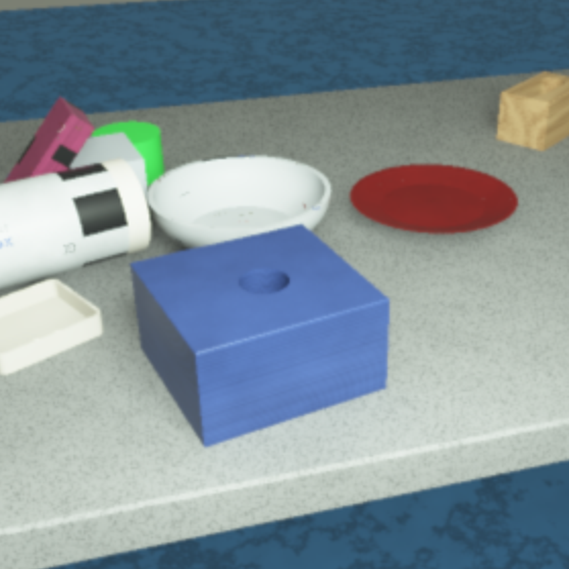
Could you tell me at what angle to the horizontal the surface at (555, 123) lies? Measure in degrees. Approx. 89°.
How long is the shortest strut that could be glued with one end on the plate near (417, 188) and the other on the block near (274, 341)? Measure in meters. Approx. 0.112 m.
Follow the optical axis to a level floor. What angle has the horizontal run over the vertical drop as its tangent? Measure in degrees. Approx. 60°.
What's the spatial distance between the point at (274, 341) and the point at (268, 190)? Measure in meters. Approx. 0.275 m.
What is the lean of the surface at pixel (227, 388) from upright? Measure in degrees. Approx. 0°.
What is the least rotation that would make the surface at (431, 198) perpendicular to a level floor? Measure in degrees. Approx. 90°.
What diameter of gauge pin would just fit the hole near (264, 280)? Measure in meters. Approx. 0.028 m.
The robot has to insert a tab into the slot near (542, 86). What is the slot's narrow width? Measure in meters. Approx. 0.024 m.
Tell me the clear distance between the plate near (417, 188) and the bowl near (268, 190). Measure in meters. Approx. 0.029 m.
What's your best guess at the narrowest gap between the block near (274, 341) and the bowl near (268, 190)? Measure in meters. Approx. 0.045 m.
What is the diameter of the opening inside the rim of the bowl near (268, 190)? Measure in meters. Approx. 0.123 m.
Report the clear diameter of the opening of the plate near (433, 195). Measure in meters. Approx. 0.123 m.
